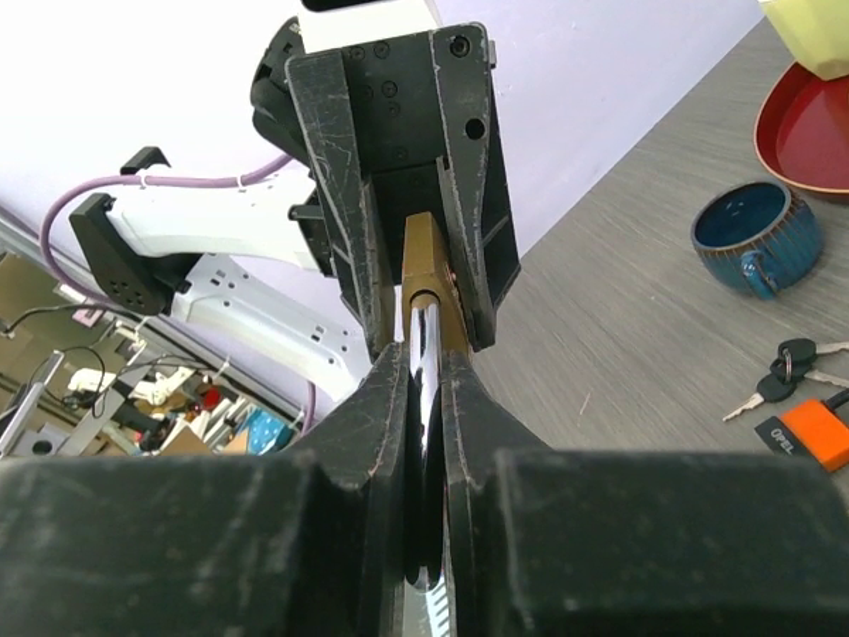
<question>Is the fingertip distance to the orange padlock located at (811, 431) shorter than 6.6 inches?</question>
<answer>No</answer>
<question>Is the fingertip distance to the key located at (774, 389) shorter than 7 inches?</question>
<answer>No</answer>
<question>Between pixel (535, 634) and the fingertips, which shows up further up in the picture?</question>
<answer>The fingertips</answer>
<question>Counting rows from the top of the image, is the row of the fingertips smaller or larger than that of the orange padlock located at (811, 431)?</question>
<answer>Smaller</answer>
